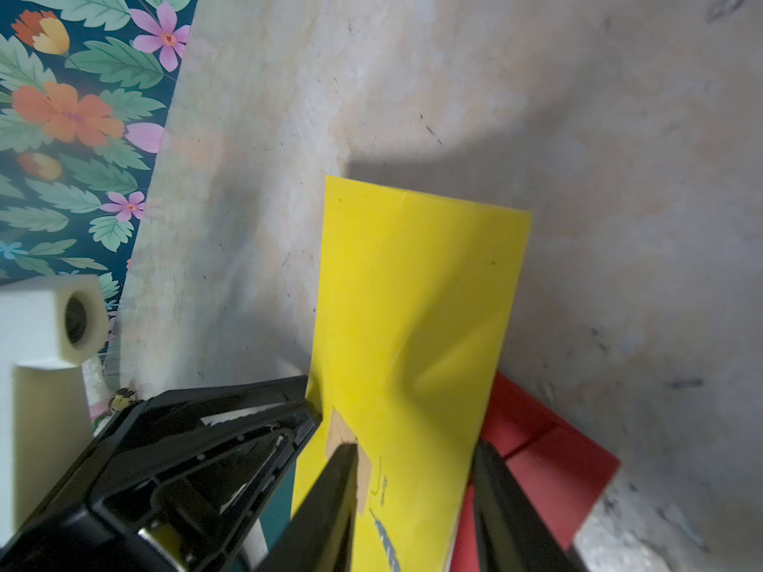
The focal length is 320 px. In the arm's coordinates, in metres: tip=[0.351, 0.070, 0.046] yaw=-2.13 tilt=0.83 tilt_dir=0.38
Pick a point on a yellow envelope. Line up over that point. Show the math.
Yellow envelope: at (420, 257)
Where the gripper would land: (426, 447)
Gap right in the image ≈ -0.004 m
Gap up in the image ≈ 0.057 m
Image right, in the arm's axes = (cos(yaw), sin(yaw)) = (cos(-2.13), sin(-2.13)) = (-0.531, -0.848)
Image up, in the arm's axes = (-sin(yaw), cos(yaw)) = (0.848, -0.531)
Move = gap right · image right + gap up · image up = -0.004 · (-0.531, -0.848) + 0.057 · (0.848, -0.531) = (0.050, -0.027) m
New position = tip + move = (0.351, 0.070) + (0.050, -0.027) = (0.401, 0.043) m
Length of the move = √(0.050² + (-0.027)²) = 0.057 m
Lined up already (within 0.02 m)? 0.057 ≥ 0.02, so no
